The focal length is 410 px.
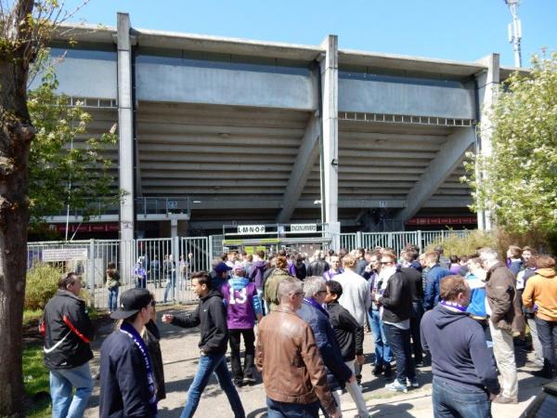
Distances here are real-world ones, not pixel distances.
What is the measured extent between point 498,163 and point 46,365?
42.3 ft

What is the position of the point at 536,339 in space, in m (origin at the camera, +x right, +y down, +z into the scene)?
(3.63, 1.84, 5.79)

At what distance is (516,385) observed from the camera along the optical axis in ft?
15.3

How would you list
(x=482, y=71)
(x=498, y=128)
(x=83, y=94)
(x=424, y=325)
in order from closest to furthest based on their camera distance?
(x=424, y=325), (x=498, y=128), (x=83, y=94), (x=482, y=71)

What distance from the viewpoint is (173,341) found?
326 inches

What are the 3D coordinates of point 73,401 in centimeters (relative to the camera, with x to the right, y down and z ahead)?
(-196, 185, 395)

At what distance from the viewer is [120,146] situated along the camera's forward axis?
17.1 metres

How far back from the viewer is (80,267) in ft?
40.0

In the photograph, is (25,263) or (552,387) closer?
(552,387)

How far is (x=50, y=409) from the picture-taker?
196 inches

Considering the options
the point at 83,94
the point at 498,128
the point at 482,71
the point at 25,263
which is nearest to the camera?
the point at 25,263

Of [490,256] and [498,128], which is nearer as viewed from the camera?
[490,256]

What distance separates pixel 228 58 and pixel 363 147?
27.3 feet

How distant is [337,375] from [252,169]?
19.2m

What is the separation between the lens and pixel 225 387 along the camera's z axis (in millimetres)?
4285

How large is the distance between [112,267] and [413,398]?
8286 millimetres

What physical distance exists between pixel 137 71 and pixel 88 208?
347 inches

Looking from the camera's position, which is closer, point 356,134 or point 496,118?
point 496,118

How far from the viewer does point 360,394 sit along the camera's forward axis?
13.3 ft

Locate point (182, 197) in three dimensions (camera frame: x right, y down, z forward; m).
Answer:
(-5.20, -0.63, 22.28)

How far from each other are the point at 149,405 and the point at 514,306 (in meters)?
4.16

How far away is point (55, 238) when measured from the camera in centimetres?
1283

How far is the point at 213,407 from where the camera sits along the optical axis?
488cm
